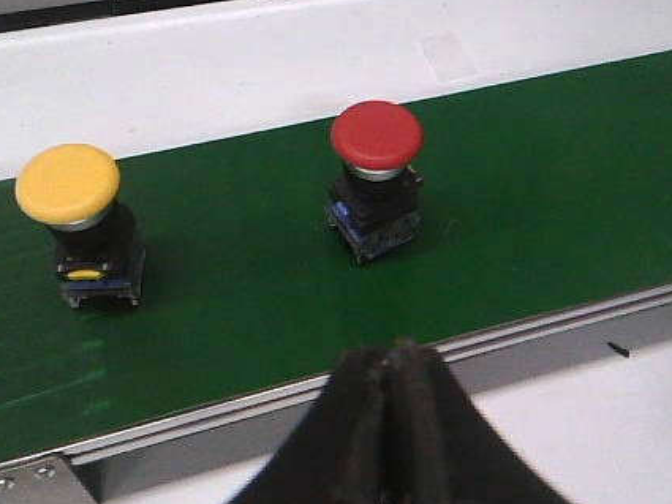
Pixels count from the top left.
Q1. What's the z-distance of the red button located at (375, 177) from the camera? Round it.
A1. 13 in

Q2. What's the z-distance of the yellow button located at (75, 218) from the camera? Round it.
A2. 12 in

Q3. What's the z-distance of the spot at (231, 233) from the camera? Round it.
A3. 15 in

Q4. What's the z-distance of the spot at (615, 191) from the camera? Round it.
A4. 16 in

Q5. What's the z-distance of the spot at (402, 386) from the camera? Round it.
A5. 4 in

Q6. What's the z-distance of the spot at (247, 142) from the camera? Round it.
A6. 16 in

